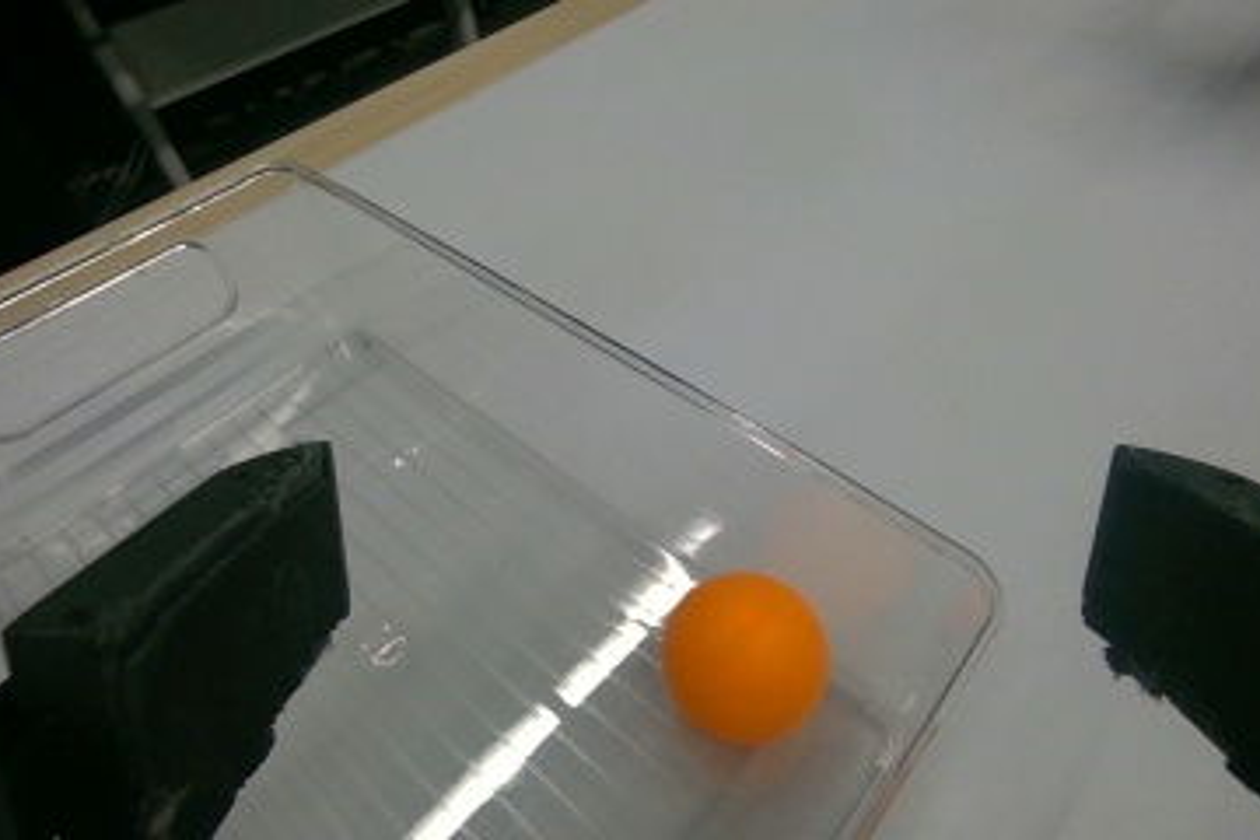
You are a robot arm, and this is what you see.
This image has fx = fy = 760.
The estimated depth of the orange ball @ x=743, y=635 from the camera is 7.0 in.
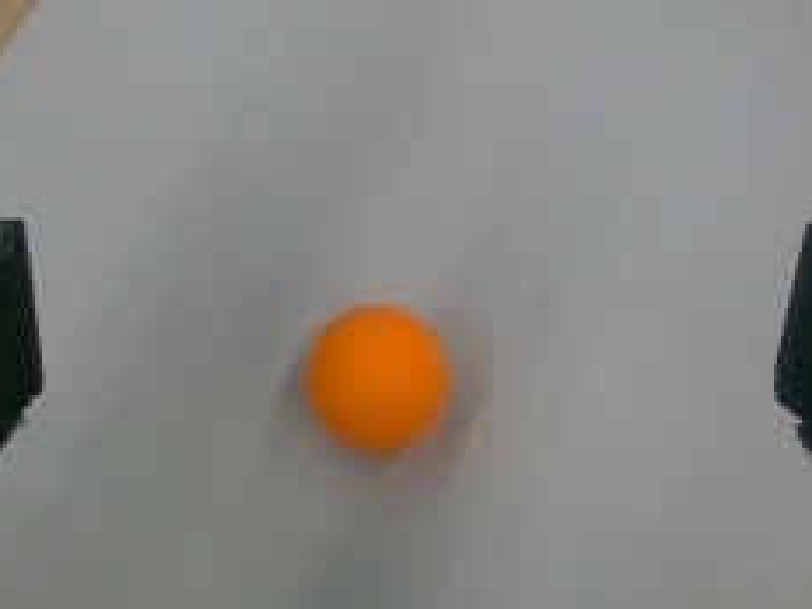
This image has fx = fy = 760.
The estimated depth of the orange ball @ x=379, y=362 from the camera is 8.1 in.
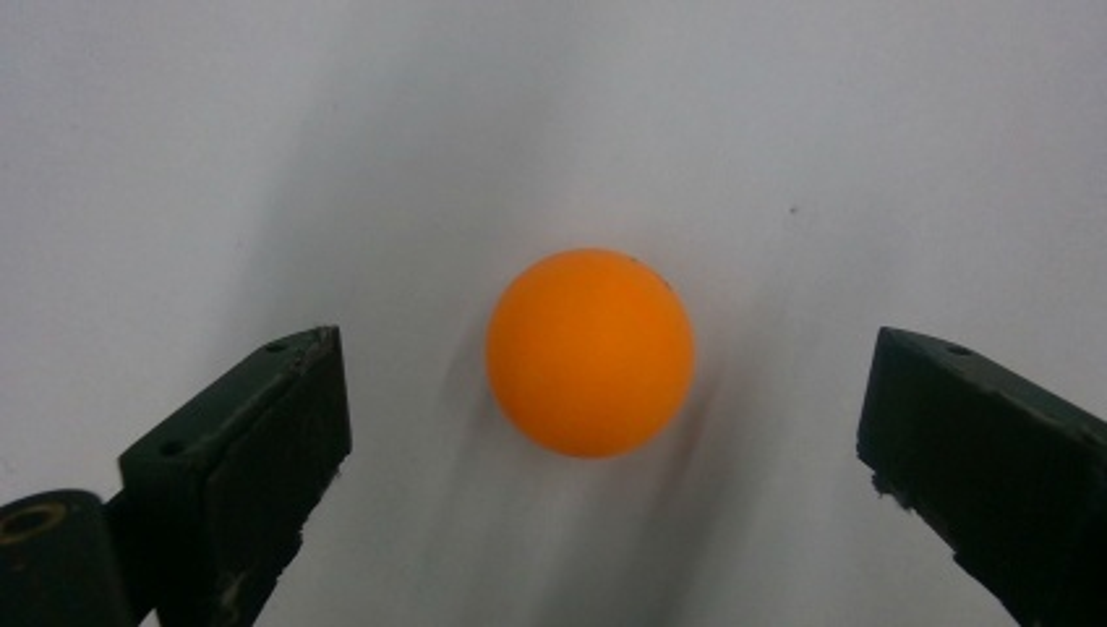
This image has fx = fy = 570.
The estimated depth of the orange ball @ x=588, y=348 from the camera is 4.0 in.
